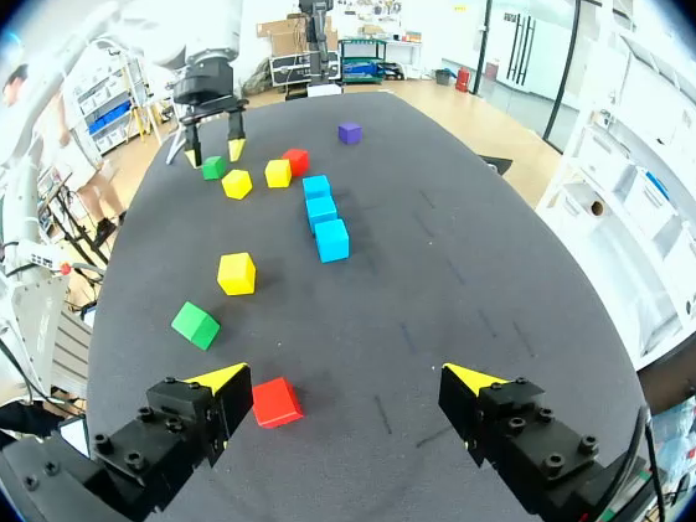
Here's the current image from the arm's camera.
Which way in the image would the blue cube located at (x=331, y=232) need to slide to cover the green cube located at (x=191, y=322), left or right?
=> left
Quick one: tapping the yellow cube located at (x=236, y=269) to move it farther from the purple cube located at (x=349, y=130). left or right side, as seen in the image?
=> right
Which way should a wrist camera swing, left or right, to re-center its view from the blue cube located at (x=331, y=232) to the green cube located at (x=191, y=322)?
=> left
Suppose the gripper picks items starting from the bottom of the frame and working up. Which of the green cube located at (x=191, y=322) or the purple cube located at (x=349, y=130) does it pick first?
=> the green cube
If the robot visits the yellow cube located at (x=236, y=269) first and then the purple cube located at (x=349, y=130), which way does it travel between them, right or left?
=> right
